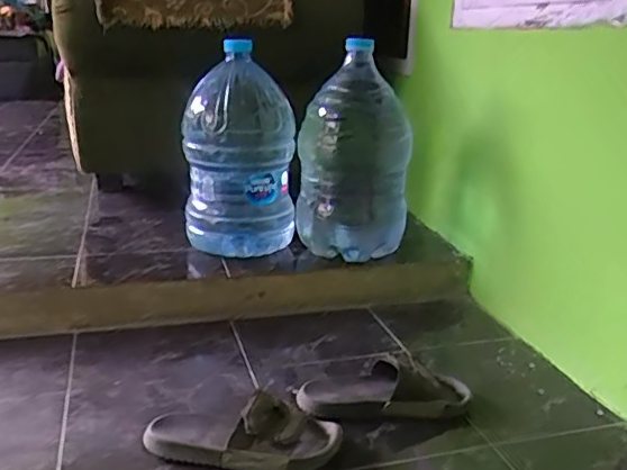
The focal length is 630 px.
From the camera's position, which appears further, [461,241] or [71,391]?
[461,241]

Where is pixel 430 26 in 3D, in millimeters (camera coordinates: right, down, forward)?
(255, -452, 1374)

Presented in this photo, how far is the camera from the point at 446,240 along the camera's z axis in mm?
1378

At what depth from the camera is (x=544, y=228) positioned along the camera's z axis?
3.713 ft

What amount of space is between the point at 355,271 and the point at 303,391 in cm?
35.0

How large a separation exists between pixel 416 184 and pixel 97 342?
30.00 inches

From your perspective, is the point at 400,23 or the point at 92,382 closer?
the point at 92,382

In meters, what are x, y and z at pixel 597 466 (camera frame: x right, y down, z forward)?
(0.405, 0.330, 0.904)

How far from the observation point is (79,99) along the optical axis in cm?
146.2

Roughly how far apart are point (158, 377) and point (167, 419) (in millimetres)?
156

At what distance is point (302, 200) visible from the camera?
4.262ft

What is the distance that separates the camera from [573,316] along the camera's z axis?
104.6 centimetres

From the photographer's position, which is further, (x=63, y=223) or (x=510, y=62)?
(x=63, y=223)

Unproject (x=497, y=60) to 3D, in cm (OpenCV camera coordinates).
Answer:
(35.2, -33.5, 121.3)

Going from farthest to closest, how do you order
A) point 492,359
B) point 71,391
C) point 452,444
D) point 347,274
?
point 347,274
point 492,359
point 71,391
point 452,444

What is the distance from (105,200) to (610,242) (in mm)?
1202

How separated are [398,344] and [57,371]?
1.876 ft

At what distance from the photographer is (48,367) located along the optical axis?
1.017 metres

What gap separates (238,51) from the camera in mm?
1219

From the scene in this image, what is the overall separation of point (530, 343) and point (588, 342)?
0.459ft

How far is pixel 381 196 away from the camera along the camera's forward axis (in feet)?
4.088

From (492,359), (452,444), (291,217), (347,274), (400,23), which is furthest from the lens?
(400,23)

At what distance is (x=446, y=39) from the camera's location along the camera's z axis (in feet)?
4.342
